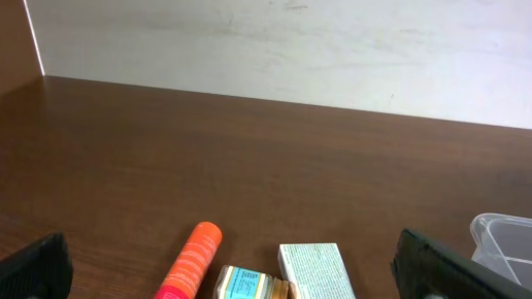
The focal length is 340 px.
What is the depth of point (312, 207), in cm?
37.6
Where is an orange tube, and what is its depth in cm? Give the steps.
Position in the image: (186, 273)
Edge pixels: (172, 266), (200, 282)
Size in the image = √((200 − 172)² + (282 − 266)²) = 32 px
Actual size ≈ 2.6 cm
Distance from the camera = focal length × actual size / size in the image = 340 × 2.6 / 32 = 27.6 cm
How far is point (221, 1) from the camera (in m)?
0.57
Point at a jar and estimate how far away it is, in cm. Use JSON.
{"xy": [247, 293], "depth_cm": 23.8}
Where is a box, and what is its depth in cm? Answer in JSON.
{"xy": [319, 279], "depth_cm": 26.0}
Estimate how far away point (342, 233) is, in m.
0.34
